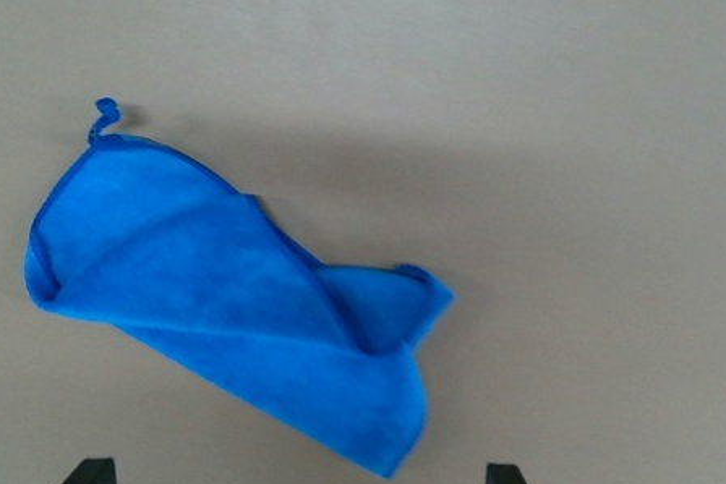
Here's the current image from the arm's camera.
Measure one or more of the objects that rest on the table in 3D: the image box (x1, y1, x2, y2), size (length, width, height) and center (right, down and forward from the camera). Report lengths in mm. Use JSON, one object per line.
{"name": "blue cloth", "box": [24, 99, 452, 478], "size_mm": [282, 139, 16], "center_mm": [-73, 39, 406]}

